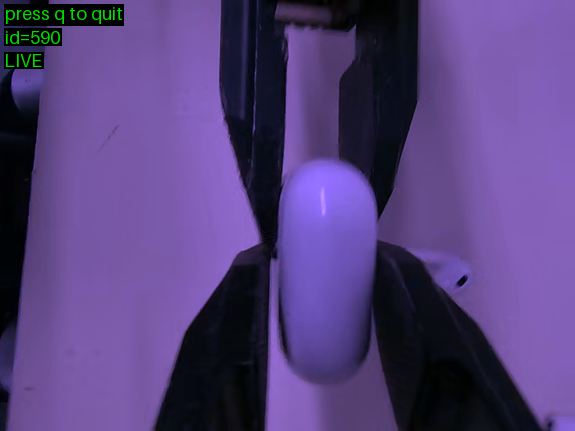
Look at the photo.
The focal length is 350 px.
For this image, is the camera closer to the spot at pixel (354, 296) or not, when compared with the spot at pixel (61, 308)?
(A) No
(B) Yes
B
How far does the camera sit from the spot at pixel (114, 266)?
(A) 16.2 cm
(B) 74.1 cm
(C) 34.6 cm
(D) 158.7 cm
A
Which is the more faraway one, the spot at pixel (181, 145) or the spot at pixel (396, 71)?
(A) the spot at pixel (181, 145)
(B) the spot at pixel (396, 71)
A
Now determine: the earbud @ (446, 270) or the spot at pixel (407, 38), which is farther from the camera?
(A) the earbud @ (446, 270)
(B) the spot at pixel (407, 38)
A
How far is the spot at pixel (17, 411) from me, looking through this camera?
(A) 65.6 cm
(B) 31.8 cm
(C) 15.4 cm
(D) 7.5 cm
C
